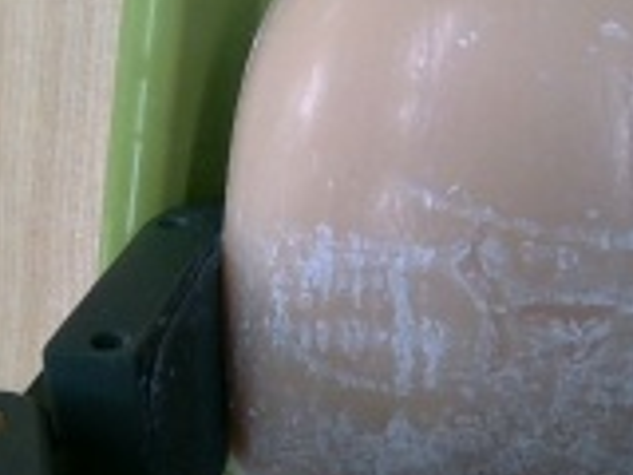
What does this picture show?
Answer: It is a blurry close-up of a smooth, rounded beige object, likely a bar of soap, with whitish marks on its surface, next to a black gripper part and something green on a light wood-like surface.
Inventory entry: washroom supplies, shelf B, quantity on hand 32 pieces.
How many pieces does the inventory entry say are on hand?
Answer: The entry lists 32 pieces on hand.
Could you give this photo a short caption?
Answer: Worn beige bar beside black gripper
Can you tell me which is farther away, the pinkish soap bar at x=500, y=290 or pixel x=144, y=17?
Answer: pixel x=144, y=17
Can you see whether pixel x=136, y=180 or pixel x=472, y=413 is farther from the camera?
Answer: pixel x=136, y=180
Guess how far pixel x=282, y=393 is from the lens.
Answer: approx. 7.2 centimetres
How distant is pixel x=251, y=136 from the pinkish soap bar at x=500, y=290?
Answer: approx. 2.5 centimetres
